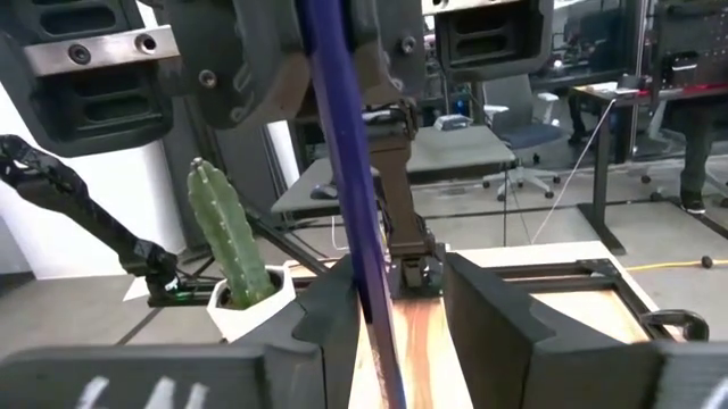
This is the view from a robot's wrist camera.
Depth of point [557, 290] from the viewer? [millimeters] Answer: Roughly 704 millimeters.
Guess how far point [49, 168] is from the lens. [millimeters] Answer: Roughly 660 millimeters.
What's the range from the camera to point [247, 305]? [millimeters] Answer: Roughly 606 millimeters.
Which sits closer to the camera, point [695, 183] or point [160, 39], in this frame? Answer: Point [160, 39].
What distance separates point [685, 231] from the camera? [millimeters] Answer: Roughly 2463 millimeters.
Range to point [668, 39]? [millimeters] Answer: Roughly 1873 millimeters.
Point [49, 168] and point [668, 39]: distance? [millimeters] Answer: Roughly 2552 millimeters.
